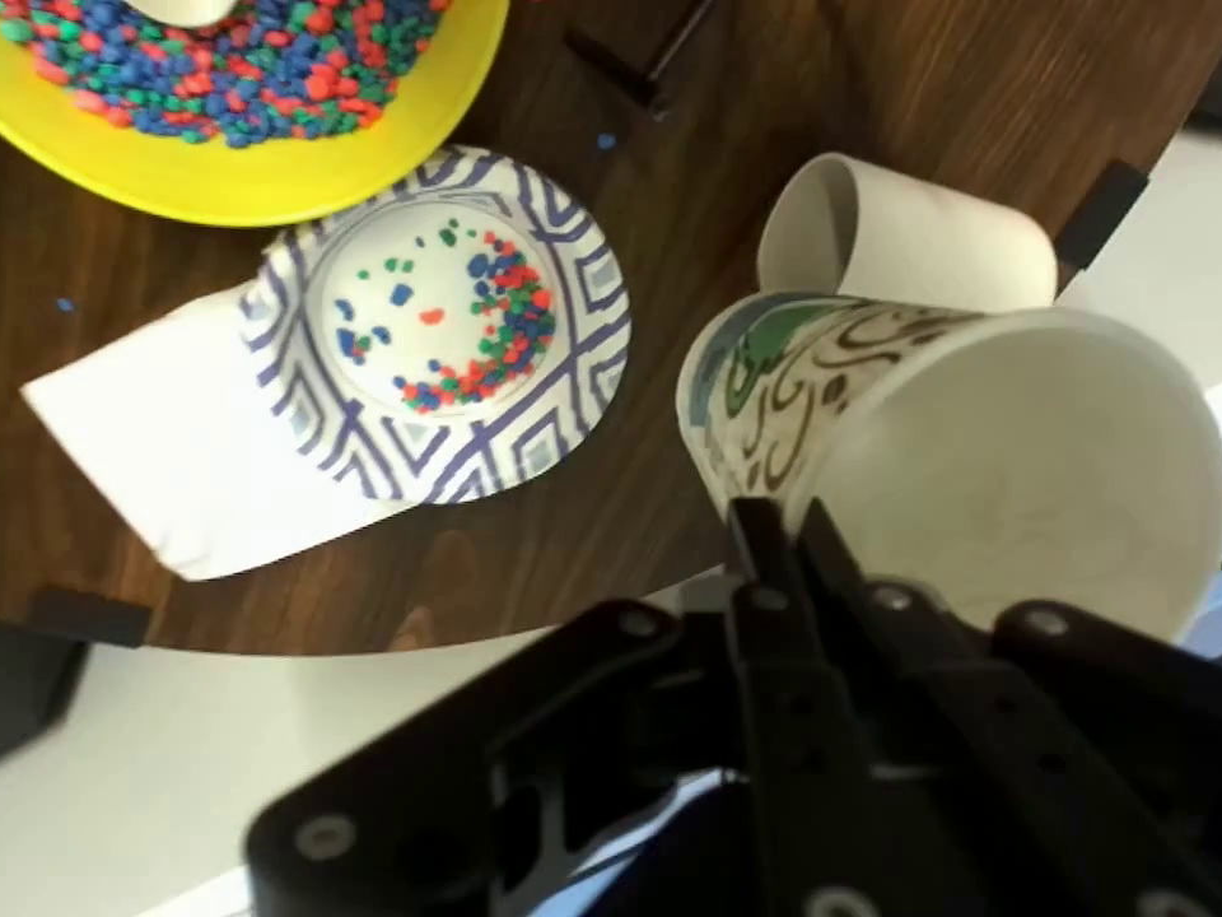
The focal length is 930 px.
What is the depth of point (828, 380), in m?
0.174
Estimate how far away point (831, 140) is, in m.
0.407
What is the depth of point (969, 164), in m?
0.428
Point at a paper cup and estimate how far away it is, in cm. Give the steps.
Position in the image: (877, 233)
Edge pixels: (769, 219), (1051, 245)
Apparent size = √((1051 − 769)² + (245 − 219)²) = 283 px
Actual size ≈ 11.6 cm
Distance from the camera = focal length × actual size ÷ apparent size = 930 × 11.6 ÷ 283 = 38.1 cm
